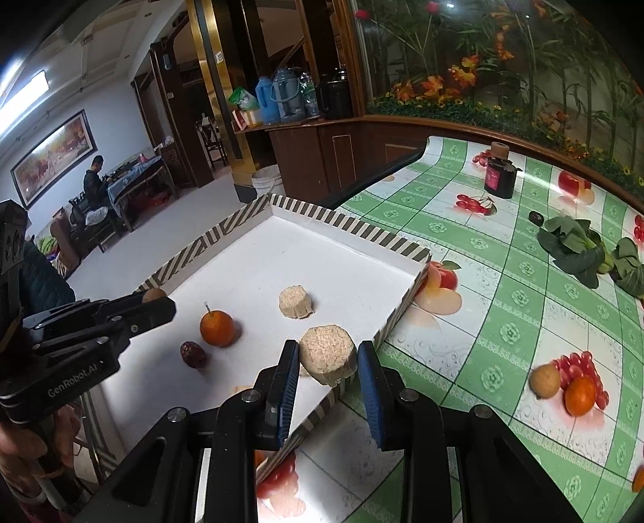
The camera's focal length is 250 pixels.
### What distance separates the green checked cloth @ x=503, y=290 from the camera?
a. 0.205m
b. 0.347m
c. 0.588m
a

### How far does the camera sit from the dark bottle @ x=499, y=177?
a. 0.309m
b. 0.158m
a

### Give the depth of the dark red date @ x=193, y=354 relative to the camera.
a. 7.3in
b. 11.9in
a

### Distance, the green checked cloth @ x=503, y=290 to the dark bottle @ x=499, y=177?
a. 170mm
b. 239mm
b

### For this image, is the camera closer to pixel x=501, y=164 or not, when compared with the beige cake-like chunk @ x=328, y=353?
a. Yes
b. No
b

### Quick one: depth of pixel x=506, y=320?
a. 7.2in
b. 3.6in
a

